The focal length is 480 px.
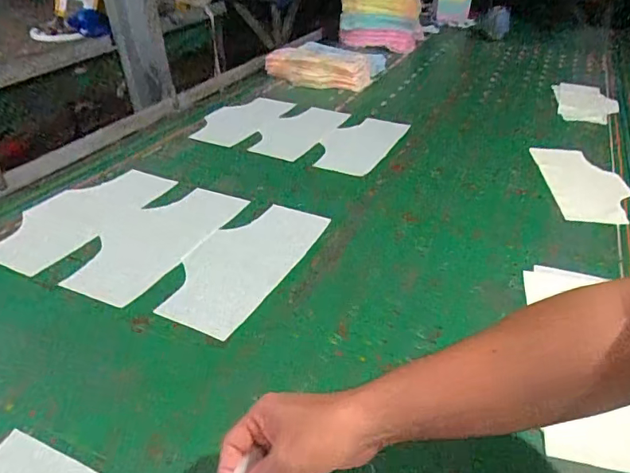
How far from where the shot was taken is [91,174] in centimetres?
104.1

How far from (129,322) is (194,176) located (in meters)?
0.47

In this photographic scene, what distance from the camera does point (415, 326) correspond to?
0.66m

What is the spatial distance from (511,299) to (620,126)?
103.5 cm

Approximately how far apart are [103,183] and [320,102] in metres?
0.72

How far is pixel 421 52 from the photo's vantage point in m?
2.04

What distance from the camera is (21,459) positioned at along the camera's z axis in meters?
0.52

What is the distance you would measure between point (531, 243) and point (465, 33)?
198.7 centimetres

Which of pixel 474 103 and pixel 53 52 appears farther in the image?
pixel 53 52

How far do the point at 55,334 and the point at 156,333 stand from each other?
12.8 centimetres

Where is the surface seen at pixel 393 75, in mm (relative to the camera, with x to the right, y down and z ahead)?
(284, -579, 1705)

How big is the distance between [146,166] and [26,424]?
61.4cm

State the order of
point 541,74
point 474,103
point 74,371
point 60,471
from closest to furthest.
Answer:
point 60,471 < point 74,371 < point 474,103 < point 541,74

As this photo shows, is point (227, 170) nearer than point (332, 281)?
No

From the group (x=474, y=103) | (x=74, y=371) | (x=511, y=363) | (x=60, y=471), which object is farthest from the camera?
(x=474, y=103)

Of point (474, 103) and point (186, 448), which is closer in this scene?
point (186, 448)

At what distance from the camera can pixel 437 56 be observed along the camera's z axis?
2.02 meters

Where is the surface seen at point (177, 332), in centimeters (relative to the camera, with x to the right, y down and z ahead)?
(-18.4, 13.0, 66.5)

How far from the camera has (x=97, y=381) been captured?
1.943 ft

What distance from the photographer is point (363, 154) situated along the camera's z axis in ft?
4.49

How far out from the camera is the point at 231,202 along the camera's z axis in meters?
0.95

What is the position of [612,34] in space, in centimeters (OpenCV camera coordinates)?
(139.1, -94.5, 214.2)

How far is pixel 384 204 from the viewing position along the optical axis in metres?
0.98
